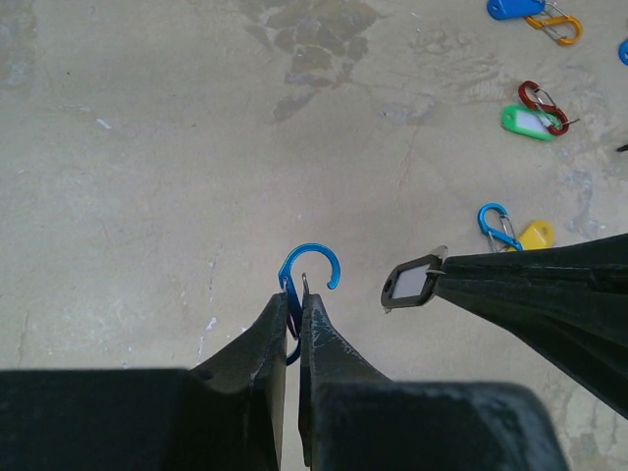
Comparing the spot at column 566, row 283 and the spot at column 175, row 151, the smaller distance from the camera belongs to the spot at column 566, row 283.
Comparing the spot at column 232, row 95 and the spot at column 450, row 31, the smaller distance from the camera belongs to the spot at column 232, row 95.
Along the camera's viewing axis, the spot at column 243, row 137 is 252 mm out.
